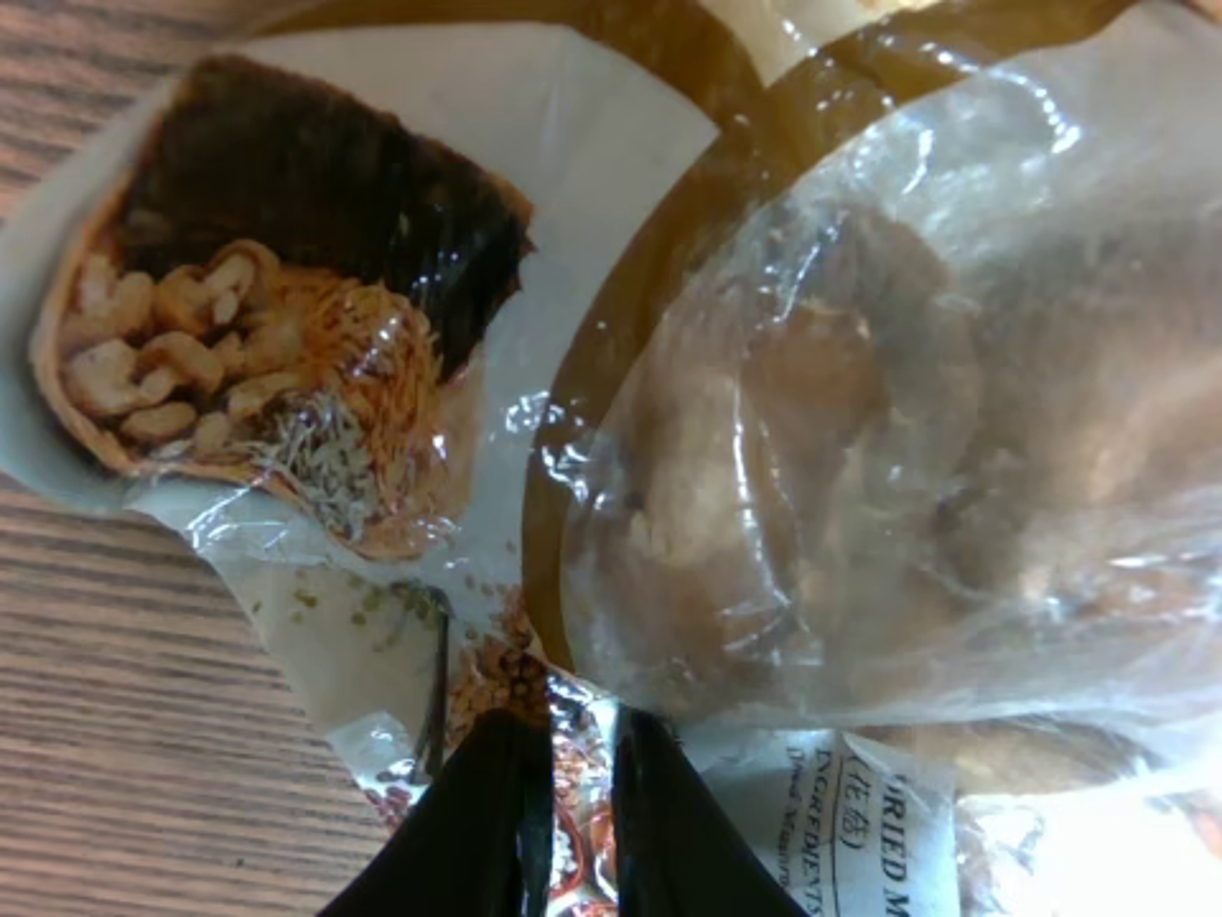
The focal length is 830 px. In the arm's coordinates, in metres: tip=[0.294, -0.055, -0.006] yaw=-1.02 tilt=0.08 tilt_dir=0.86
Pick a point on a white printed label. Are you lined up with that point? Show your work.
White printed label: pixel (953, 829)
Spot straight below the gripper: (564, 752)
Offset right in the image ≈ 0.046 m
Offset up in the image ≈ -0.009 m
Image right, in the arm's axes = (cos(yaw), sin(yaw)) = (cos(-1.02), sin(-1.02)) = (0.523, -0.852)
Image up, in the arm's axes = (-sin(yaw), cos(yaw)) = (0.852, 0.523)
Move = offset right × image right + offset up × image up = 0.046 × (0.523, -0.852) + (-0.009) × (0.852, 0.523) = (0.016, -0.044) m
Target = tip + move = (0.294, -0.055) + (0.016, -0.044) = (0.310, -0.099) m
Distance to move = √(0.016² + (-0.044)²) = 0.047 m
Lined up (within 0.02 m)? 0.047 ≥ 0.02, so no
